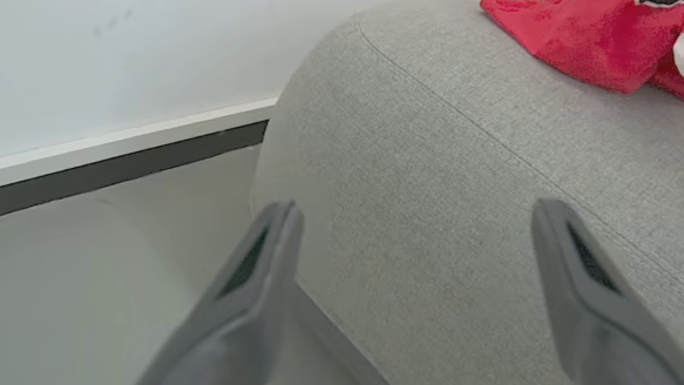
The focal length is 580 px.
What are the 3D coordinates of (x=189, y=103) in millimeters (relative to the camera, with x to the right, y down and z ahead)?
(-183, -108, 715)

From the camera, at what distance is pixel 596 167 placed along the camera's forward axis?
1.172 feet

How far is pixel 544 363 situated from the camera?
35.4cm

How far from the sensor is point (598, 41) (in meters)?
0.392

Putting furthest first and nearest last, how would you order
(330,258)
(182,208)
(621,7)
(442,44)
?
(182,208)
(330,258)
(442,44)
(621,7)

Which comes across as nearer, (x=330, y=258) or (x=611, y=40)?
(x=611, y=40)

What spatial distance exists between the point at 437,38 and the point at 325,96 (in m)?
0.098

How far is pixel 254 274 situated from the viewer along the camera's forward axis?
0.298 feet

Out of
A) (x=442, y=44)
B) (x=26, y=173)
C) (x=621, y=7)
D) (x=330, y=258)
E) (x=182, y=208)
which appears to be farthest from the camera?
(x=182, y=208)

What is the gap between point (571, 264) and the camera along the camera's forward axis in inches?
3.23

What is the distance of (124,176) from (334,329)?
1.144ft

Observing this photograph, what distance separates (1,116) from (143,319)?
23.5 cm

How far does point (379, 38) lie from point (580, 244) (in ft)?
1.234

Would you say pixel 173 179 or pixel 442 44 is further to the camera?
pixel 173 179

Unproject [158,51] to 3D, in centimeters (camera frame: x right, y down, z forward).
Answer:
(-19.6, -15.3, 63.6)

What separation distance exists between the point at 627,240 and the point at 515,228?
6.7 cm

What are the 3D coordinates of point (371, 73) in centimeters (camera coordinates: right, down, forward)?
(2.3, -9.0, 43.0)

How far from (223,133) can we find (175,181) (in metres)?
0.090

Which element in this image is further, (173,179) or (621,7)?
(173,179)

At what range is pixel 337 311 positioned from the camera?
1.632 feet

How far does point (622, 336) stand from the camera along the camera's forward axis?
2.76 inches

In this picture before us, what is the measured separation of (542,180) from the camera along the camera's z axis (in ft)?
1.176

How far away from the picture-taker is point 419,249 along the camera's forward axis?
0.405 meters
